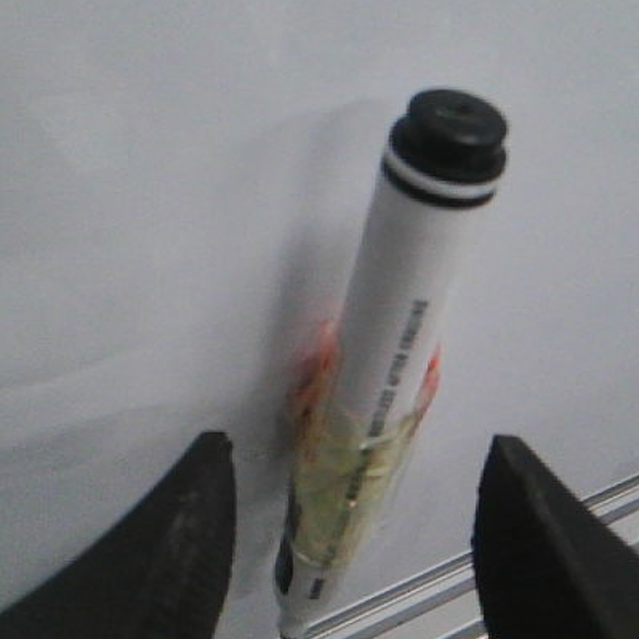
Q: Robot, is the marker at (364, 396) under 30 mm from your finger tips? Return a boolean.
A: true
